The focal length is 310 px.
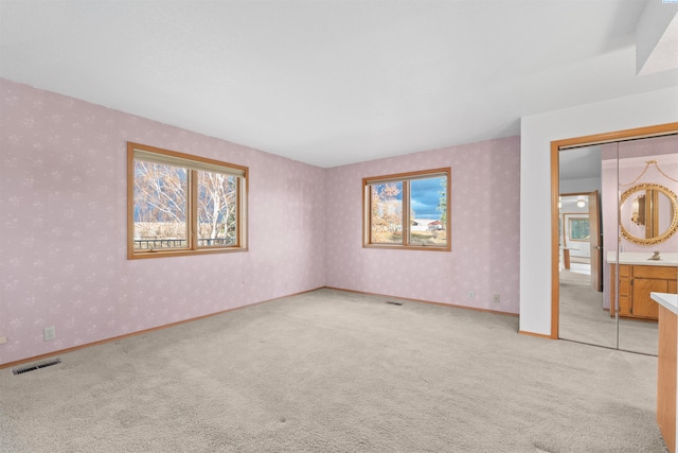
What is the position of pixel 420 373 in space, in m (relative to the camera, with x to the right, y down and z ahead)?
(0.68, 1.23, 2.56)

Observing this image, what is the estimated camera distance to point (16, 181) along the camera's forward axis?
2.73 meters

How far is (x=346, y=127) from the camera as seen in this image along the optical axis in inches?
157

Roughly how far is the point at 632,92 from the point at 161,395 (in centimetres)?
492

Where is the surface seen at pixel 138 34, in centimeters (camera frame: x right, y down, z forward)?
(-136, -130, 208)

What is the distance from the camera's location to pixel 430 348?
3.12 m

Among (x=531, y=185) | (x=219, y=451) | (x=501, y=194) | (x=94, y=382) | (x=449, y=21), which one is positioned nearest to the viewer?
(x=219, y=451)

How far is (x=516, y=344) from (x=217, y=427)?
2.94 metres

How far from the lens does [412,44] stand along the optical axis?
2.20 m

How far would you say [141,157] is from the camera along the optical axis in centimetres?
361

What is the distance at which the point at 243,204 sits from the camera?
4.82 m

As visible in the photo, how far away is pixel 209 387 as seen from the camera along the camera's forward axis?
7.66ft

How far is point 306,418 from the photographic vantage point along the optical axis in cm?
196

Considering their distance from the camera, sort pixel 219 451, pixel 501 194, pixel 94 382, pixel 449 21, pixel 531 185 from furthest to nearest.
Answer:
pixel 501 194 → pixel 531 185 → pixel 94 382 → pixel 449 21 → pixel 219 451

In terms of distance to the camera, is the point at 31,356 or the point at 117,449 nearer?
the point at 117,449

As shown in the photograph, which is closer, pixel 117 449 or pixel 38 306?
pixel 117 449

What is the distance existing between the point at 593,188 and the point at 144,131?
507 centimetres

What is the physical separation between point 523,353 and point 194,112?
14.0 ft

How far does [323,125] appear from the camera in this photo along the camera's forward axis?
3.90 meters

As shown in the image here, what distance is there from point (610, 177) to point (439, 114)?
1883mm

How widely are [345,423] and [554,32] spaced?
9.52 ft

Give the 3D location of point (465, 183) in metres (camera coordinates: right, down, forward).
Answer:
(1.96, -0.67, 4.75)

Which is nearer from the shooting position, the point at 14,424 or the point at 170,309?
the point at 14,424
